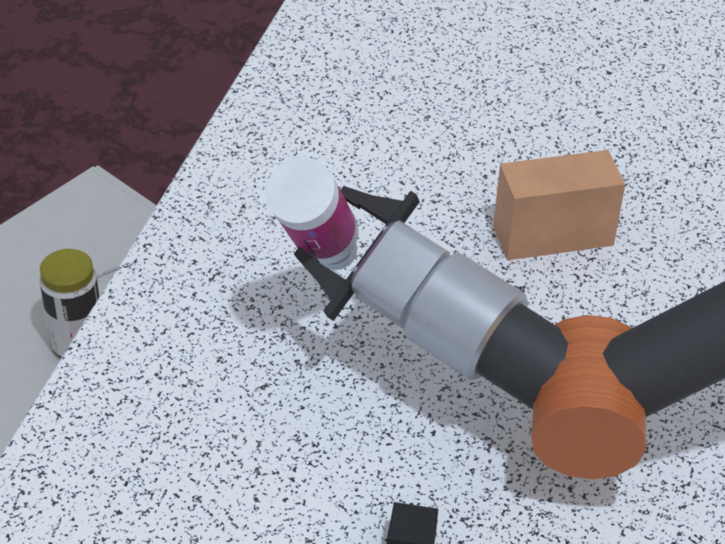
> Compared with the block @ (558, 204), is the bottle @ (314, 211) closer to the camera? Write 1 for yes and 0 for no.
1
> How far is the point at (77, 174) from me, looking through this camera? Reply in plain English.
The camera is separated from the point at (77, 174) by 105.4 inches.
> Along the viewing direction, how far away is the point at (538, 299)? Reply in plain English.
The point at (538, 299) lies at roughly 46.5 inches from the camera.
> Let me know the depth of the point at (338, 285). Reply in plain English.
The camera's distance to the point at (338, 285) comes out to 41.8 inches.
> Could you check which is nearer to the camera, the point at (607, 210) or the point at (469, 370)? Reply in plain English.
Of the two, the point at (607, 210) and the point at (469, 370), the one nearest the camera is the point at (469, 370).
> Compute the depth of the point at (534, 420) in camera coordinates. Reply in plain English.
From the lens, the point at (534, 420) is about 39.1 inches away.
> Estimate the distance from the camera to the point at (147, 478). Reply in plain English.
The point at (147, 478) appears at a camera distance of 41.5 inches.
